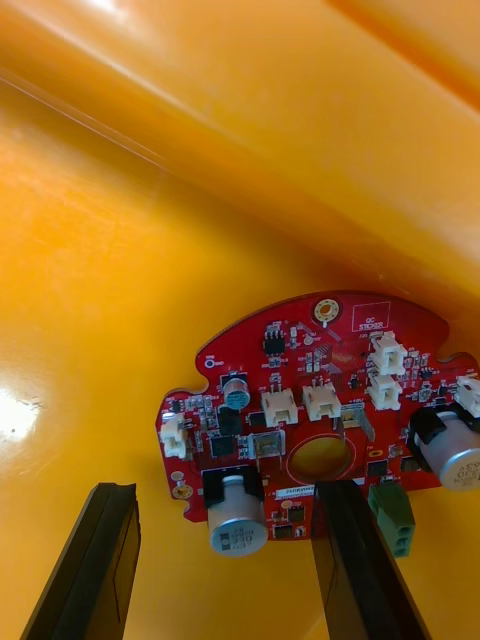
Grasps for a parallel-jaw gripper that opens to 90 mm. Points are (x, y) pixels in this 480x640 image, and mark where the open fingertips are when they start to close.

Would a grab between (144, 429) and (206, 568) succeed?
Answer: No

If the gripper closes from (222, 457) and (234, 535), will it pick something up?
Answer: Yes

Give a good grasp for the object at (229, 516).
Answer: [[160, 463], [296, 521]]

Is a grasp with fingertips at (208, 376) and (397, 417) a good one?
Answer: No

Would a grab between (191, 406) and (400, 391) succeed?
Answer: No

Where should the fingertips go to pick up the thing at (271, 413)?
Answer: [[297, 439], [300, 352]]

